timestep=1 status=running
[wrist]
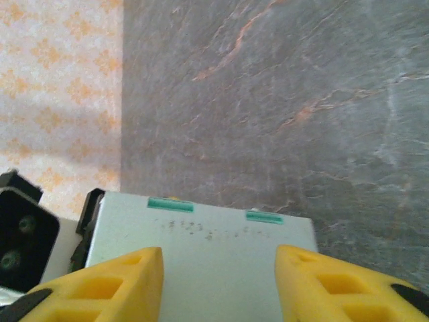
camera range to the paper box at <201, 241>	10.7cm.
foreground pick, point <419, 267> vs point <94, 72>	Point <419, 267>.
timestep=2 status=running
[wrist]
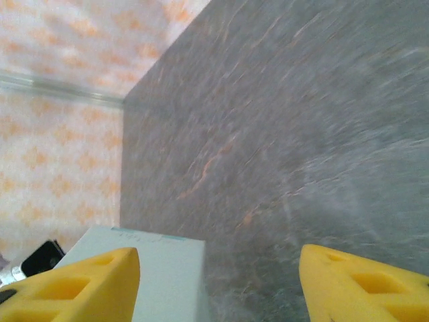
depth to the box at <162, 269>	19.4cm.
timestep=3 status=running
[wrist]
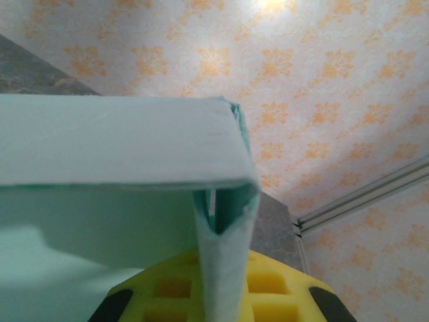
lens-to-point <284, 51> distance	38.4cm.
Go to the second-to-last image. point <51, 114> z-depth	70.9cm.
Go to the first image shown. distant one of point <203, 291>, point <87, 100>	Point <87, 100>.
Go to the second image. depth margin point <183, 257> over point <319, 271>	13.2cm.
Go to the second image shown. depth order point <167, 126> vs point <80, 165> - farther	Point <80, 165>.
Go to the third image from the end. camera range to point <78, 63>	60.0cm.
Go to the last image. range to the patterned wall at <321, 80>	42.1cm.
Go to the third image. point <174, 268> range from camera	7.4cm.
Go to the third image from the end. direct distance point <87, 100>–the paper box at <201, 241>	62.9cm.
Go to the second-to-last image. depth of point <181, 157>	46.0cm.
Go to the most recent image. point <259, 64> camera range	39.7cm.
